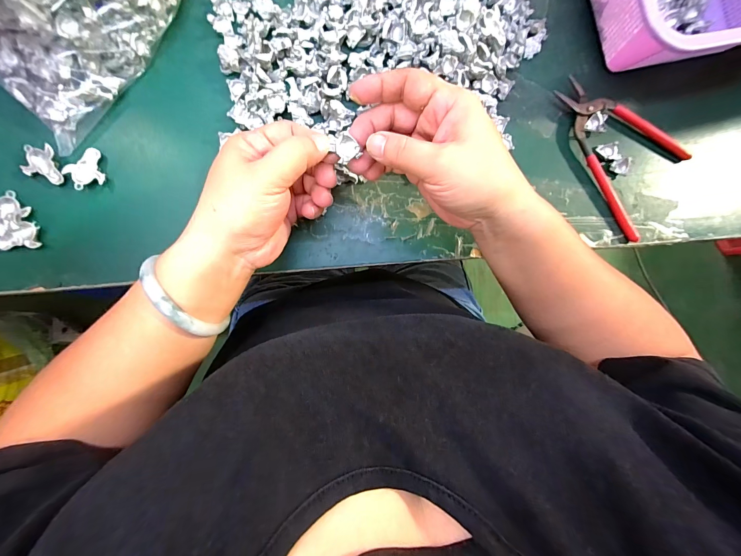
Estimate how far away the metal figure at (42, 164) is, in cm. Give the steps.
Opposite edges: (23, 146), (64, 181)
Physical size across the line of sight ≈ 4.4 cm
Size in the image = √((64 − 23)² + (181 − 146)²) = 54 px
Focal length ≈ 320 px
Distance = focal length × physical size / size in the image = 320 × 4.4 / 54 = 26.1 cm
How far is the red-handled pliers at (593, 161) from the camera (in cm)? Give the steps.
Opposite edges: (569, 76), (692, 157)
Physical size across the line of sight ≈ 14.6 cm
Size in the image = √((692 − 569)² + (157 − 76)²) = 147 px
Distance = focal length × physical size / size in the image = 320 × 14.6 / 147 = 31.8 cm
